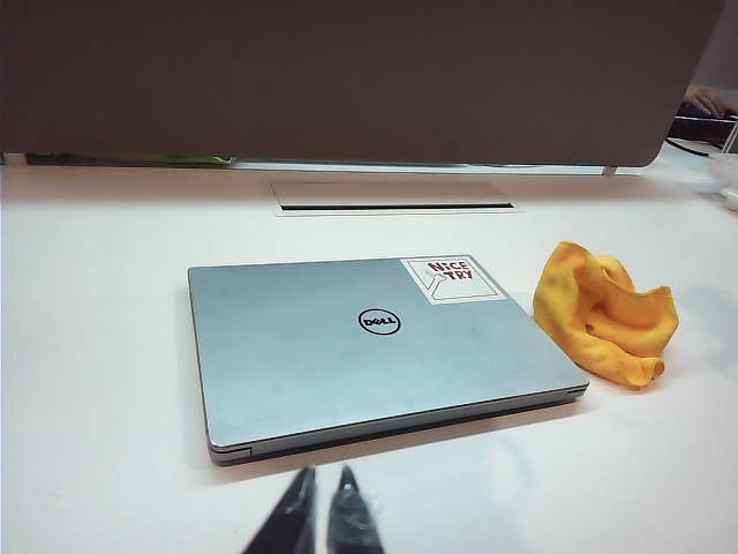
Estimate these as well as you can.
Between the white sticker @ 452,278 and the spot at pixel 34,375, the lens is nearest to the spot at pixel 34,375.
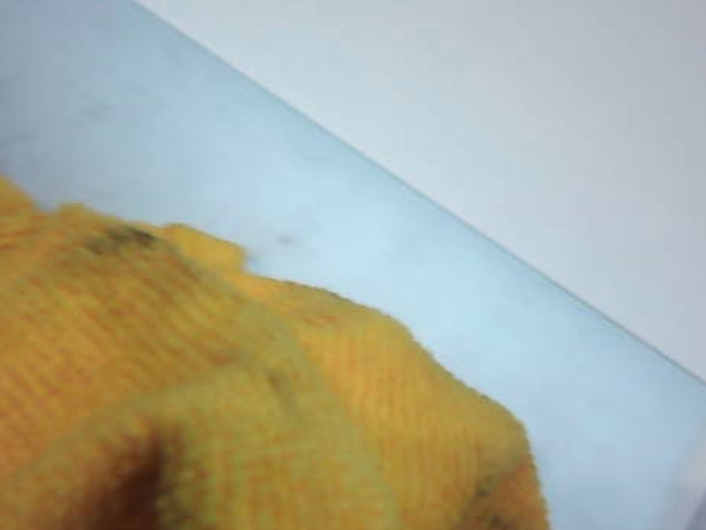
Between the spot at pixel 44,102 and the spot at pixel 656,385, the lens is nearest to the spot at pixel 656,385.
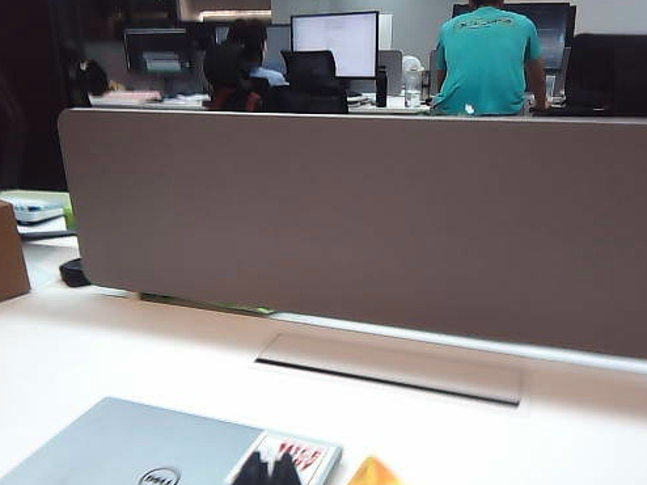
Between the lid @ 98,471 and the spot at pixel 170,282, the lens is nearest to the lid @ 98,471.
